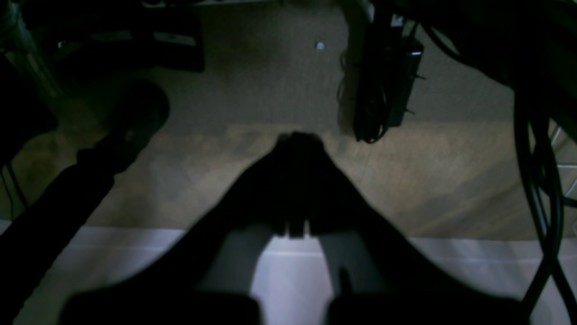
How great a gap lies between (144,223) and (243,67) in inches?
33.26

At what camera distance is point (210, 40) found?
543mm

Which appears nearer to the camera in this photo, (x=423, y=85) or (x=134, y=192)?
(x=423, y=85)

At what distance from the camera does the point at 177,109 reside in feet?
2.197

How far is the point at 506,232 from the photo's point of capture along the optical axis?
960 millimetres

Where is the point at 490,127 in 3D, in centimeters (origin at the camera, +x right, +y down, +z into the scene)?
(53.0, -10.0, 65.3)

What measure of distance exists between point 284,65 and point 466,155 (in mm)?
587

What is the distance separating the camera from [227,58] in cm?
56.8

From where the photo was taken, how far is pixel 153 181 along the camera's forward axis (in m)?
0.865

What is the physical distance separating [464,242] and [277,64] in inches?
40.08

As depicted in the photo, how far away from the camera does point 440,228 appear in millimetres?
953

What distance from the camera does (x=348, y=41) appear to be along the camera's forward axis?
1.730ft

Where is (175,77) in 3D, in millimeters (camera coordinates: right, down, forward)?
(-292, -217, 606)

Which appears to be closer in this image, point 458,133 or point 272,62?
point 272,62

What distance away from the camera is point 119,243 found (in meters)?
0.987

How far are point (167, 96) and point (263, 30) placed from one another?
0.311 m

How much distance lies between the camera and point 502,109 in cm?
61.8

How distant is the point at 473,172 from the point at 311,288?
0.686m

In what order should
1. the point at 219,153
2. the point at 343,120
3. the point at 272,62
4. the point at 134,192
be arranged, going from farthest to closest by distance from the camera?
the point at 134,192 → the point at 219,153 → the point at 343,120 → the point at 272,62

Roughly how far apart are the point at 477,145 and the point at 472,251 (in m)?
0.541

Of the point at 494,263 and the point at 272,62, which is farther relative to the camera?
the point at 494,263

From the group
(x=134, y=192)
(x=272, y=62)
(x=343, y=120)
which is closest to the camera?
(x=272, y=62)

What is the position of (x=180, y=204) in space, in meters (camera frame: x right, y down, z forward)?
(-0.436, 0.154, 0.944)
